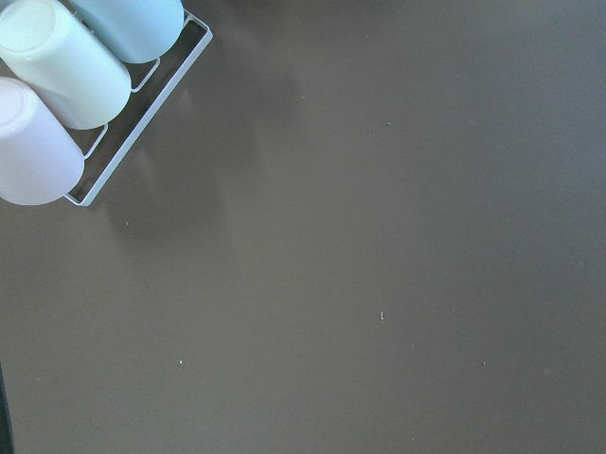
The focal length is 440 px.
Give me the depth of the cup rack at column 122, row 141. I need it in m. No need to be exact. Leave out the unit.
0.45
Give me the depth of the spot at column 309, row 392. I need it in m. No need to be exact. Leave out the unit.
0.43
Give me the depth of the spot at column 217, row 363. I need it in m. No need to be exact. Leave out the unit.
0.44
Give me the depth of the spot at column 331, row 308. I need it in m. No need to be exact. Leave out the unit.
0.44
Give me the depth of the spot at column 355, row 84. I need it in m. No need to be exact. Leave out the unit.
0.45
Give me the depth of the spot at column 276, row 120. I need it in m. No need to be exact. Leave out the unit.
0.45
